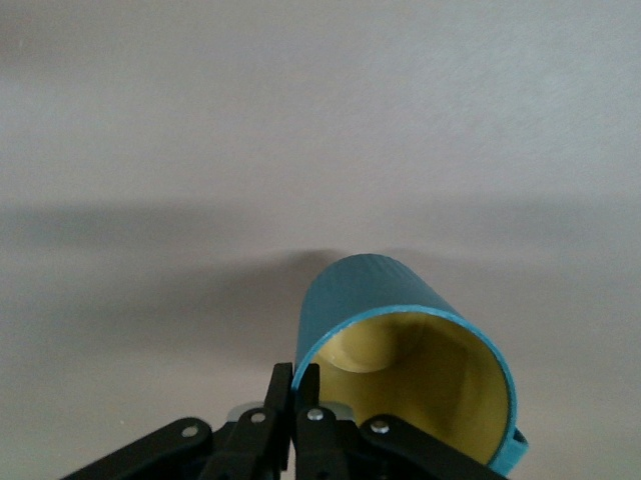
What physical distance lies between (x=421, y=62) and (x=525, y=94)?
0.07m

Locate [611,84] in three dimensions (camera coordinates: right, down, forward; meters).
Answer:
(0.189, -0.103, 0.251)

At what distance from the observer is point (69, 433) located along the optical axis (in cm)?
30.3

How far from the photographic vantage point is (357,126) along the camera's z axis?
25.4cm

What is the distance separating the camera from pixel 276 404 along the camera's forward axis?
0.13 meters

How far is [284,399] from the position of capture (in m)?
0.13

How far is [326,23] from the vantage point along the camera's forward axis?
0.24 m

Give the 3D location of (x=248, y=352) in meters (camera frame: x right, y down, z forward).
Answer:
(-0.056, 0.083, 0.291)

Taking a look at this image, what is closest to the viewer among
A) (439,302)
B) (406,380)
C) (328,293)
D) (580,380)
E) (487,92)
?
(439,302)

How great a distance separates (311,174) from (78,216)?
0.533ft

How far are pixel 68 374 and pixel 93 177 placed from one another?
0.502 ft

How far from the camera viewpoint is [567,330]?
293 mm

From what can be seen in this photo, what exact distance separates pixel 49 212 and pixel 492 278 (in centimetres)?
31.4

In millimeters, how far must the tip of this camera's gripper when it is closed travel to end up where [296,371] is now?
32

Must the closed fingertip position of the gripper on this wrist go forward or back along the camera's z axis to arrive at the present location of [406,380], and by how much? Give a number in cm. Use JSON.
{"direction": "forward", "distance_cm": 4.3}

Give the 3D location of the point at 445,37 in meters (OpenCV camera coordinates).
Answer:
(0.077, -0.129, 0.242)

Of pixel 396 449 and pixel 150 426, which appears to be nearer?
pixel 396 449

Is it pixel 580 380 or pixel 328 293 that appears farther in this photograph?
pixel 580 380

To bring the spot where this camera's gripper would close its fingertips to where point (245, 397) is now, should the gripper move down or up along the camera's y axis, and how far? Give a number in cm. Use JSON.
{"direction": "down", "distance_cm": 6.2}

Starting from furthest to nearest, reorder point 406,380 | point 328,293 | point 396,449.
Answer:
point 406,380
point 328,293
point 396,449

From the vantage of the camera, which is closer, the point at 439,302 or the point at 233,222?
the point at 439,302

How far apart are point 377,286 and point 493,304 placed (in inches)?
6.58

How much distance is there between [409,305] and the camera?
13.0cm

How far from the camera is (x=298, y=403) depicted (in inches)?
5.11

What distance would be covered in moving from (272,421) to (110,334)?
0.730 feet

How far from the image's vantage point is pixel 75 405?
0.975 feet

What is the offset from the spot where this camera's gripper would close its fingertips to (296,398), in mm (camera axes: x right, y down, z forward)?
(2, -6, -31)
